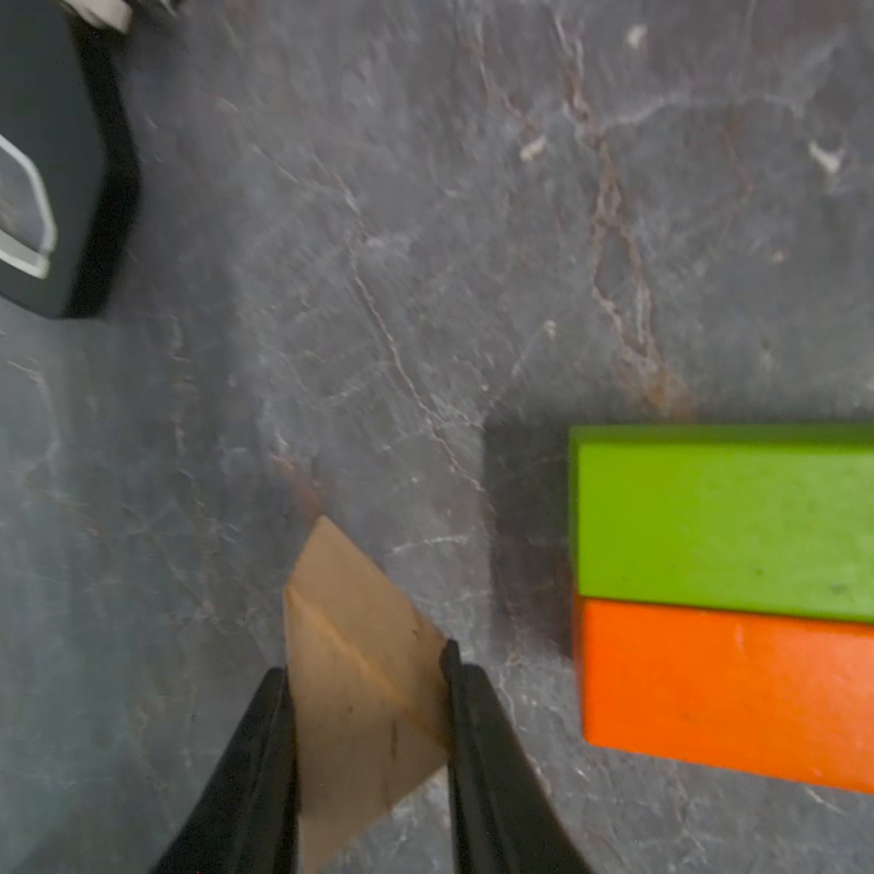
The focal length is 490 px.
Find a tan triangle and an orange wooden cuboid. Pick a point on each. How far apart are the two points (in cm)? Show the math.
Tan triangle: pixel (365, 647), depth ≈ 8.3 cm
Orange wooden cuboid: pixel (778, 696), depth ≈ 9.2 cm
Offset across the image ≈ 7.9 cm
Depth offset = 9.2 - 8.3 = 0.9 cm
Total distance = sqrt(offset across the image^2 + depth offset^2) = sqrt(7.9^2 + 0.9^2) = 8.0 cm
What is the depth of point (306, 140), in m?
0.139
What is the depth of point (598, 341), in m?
0.121
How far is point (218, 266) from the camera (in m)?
0.152
